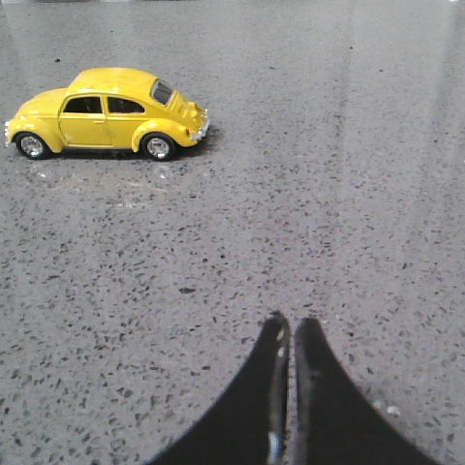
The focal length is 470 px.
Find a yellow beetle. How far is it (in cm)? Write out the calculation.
Position in the image: (115, 108)
Opposite edges: (17, 112), (206, 115)
Size in the image = sqrt((206 - 17)**2 + (115 - 112)**2) = 189 px
Real size ~ 10.4 cm
Distance = focal length * real size / size in the image = 470 * 10.4 / 189 = 25.9 cm
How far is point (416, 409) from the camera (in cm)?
14.9
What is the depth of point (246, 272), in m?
0.198
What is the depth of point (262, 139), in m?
0.294
